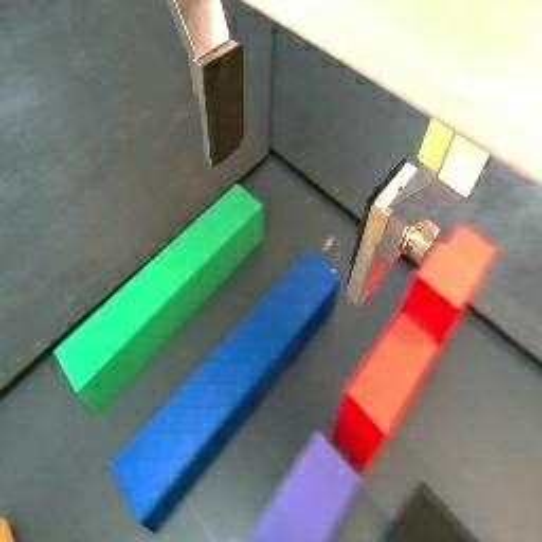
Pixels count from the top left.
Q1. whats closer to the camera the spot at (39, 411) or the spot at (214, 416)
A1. spot at (214, 416)

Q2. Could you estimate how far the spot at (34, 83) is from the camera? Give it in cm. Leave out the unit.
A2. 28.4

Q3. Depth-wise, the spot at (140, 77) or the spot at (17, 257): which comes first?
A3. spot at (17, 257)

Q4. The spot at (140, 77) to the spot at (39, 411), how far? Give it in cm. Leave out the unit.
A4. 24.8

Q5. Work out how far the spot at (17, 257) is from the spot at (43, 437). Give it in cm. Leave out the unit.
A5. 11.4

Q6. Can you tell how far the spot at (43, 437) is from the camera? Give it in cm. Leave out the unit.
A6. 26.2

